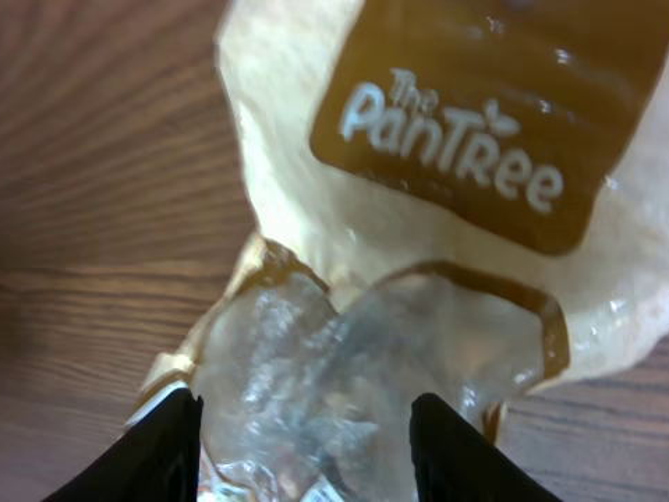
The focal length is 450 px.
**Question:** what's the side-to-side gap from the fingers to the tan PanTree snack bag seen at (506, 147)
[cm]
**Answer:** right by 4.1 centimetres

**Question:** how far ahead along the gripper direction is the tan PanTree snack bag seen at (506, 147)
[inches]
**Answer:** 1.1 inches

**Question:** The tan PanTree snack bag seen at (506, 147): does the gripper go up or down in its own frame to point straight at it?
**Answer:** up

